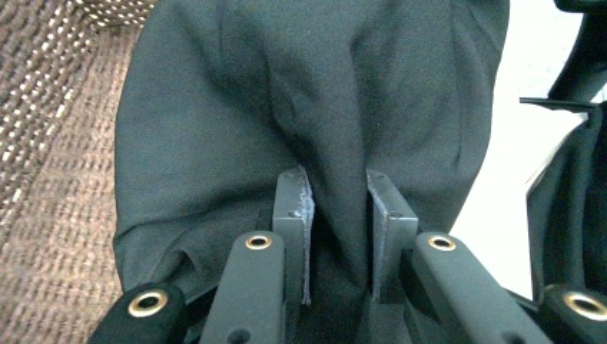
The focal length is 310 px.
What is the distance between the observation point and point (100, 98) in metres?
0.368

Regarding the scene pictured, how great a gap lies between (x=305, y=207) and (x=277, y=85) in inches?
1.41

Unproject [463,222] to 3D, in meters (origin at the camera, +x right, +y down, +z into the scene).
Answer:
(0.139, 0.044, 0.270)

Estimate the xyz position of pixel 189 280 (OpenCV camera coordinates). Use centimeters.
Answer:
(-3.4, 3.2, 9.2)

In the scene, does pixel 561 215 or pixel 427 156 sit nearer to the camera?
pixel 427 156

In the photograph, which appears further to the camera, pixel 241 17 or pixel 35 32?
pixel 35 32

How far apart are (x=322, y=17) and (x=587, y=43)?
1.566 ft

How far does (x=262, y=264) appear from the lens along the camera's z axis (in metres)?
0.064

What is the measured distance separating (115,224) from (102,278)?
0.171 feet

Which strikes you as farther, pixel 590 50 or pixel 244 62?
pixel 590 50

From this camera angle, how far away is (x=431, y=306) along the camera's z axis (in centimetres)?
6.4

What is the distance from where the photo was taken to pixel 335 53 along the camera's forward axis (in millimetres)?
86

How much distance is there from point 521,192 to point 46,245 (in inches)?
18.07

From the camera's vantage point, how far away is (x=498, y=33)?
14.1 centimetres

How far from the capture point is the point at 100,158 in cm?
34.1

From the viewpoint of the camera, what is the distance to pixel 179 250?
0.094 meters

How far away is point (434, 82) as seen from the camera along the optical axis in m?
0.112

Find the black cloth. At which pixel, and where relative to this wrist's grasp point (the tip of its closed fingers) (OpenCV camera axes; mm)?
[301,108], offset (-10, -25, -27)
